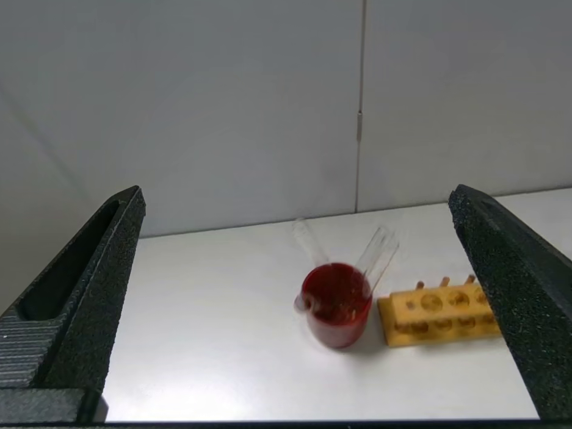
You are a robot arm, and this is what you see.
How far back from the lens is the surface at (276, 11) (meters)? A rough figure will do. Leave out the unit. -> 0.38
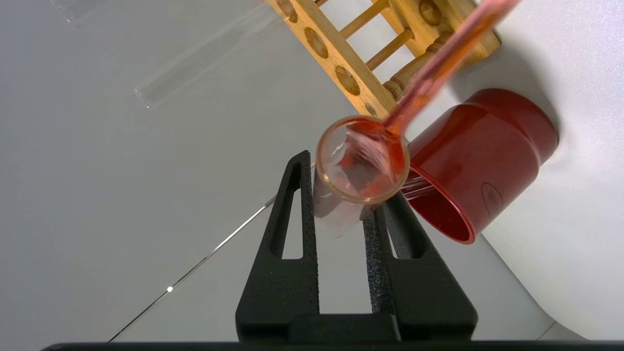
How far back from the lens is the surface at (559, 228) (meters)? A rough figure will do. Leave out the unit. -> 0.28
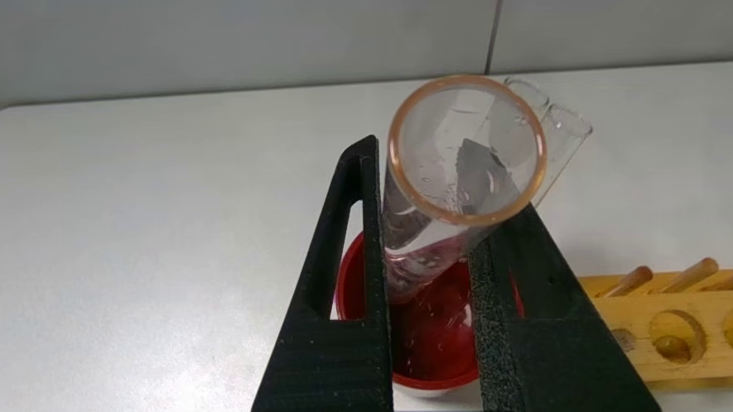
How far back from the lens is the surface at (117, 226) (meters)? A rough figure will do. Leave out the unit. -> 0.37
